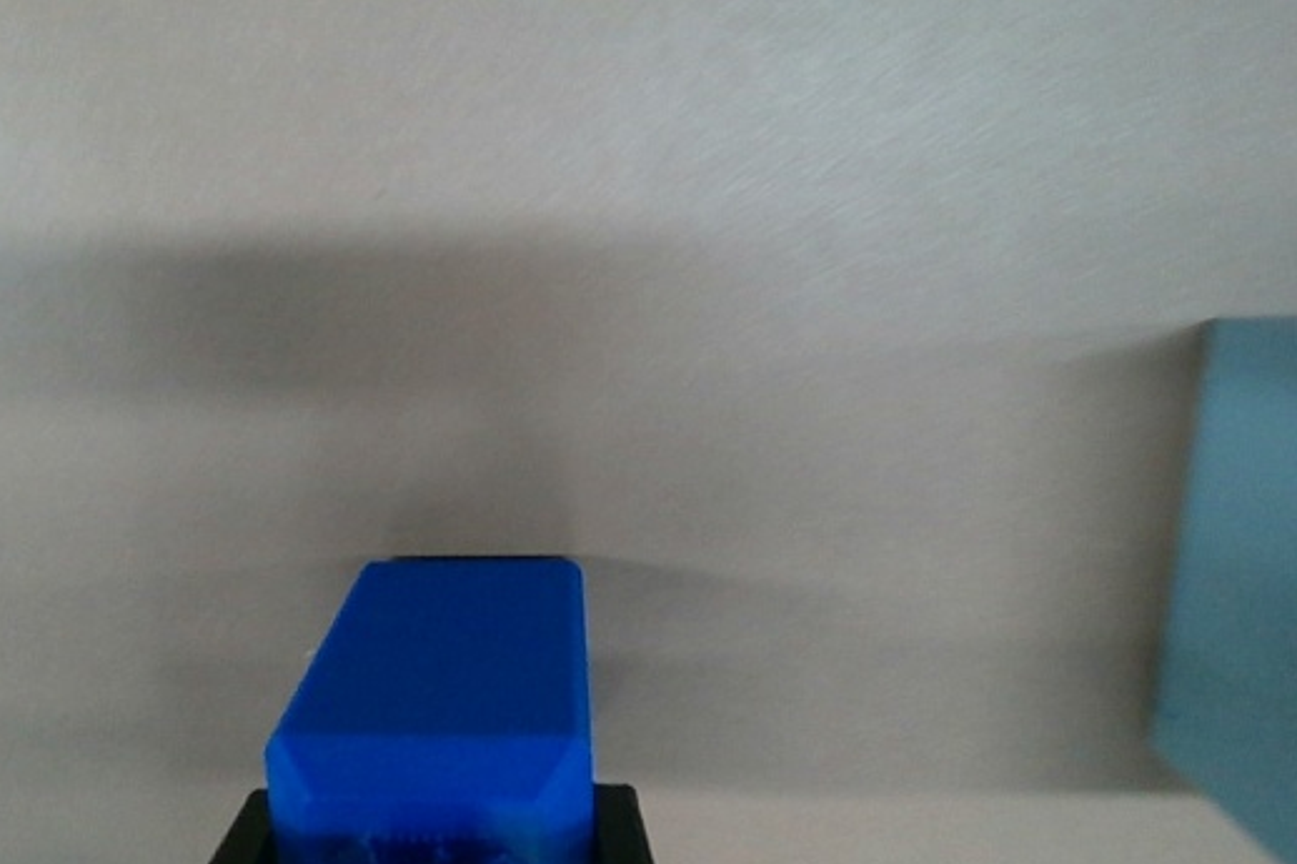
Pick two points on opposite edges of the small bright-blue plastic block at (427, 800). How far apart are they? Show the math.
Real size ≈ 4.3 cm
Edges: (271, 800), (592, 800)
Apparent size = 592 - 271 = 321 px
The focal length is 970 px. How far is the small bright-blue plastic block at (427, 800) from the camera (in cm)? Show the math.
Depth = focal length * real size / apparent size = 970 * 4.3 / 321 = 13.0 cm
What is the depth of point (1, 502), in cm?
20.6
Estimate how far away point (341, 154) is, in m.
0.183
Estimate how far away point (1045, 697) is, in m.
0.204
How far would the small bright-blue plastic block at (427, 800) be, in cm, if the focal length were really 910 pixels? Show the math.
Depth = focal length * real size / apparent size = 910 * 4.3 / 321 = 12.2 cm
